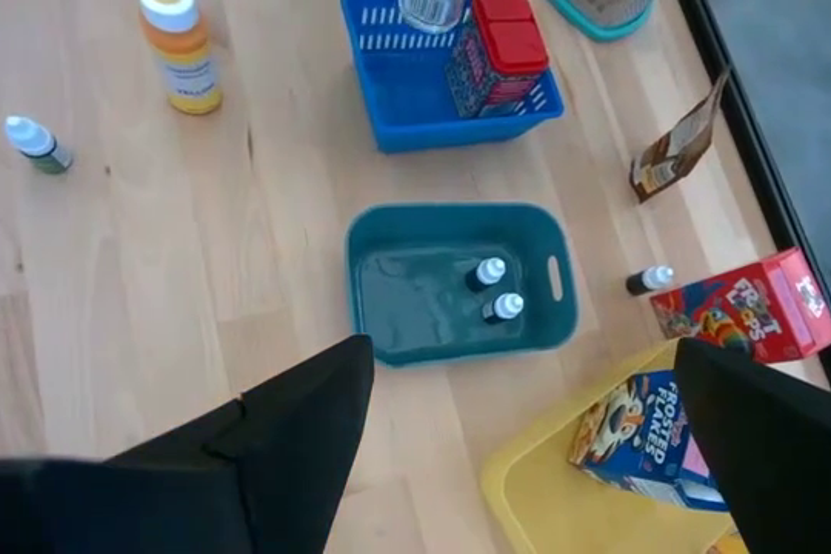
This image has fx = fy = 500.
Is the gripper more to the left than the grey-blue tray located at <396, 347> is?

nope

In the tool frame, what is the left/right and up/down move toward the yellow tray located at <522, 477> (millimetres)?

18 millimetres right; 214 millimetres down

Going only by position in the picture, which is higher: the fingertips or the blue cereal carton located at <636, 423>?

the fingertips

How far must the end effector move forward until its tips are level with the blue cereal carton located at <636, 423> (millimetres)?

178 millimetres

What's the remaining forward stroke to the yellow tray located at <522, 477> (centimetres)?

19.7 centimetres

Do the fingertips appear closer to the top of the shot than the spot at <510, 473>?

yep

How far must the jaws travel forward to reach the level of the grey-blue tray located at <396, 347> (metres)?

0.220 metres

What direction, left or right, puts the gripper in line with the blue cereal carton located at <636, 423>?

right

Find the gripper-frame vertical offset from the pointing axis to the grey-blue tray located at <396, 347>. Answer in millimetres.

118 millimetres down

